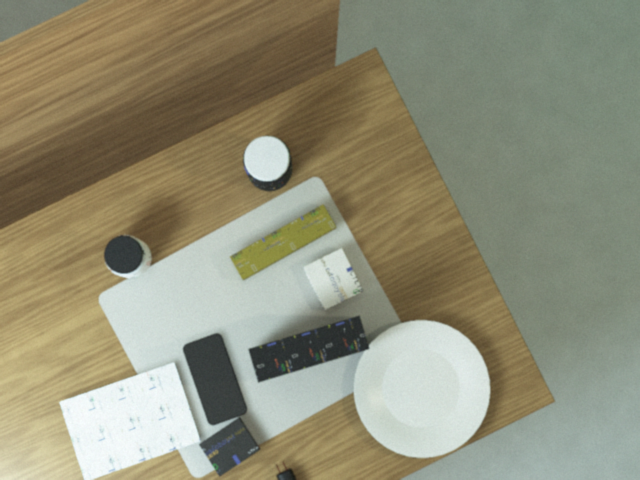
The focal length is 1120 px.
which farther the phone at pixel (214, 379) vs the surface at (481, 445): The surface at (481, 445).
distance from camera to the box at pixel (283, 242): 7 feet.
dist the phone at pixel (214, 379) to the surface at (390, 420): 1 foot.
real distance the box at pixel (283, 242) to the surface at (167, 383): 1 foot.
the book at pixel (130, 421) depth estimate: 7 feet.
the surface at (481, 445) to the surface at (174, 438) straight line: 4 feet.
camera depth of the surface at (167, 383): 7 feet.
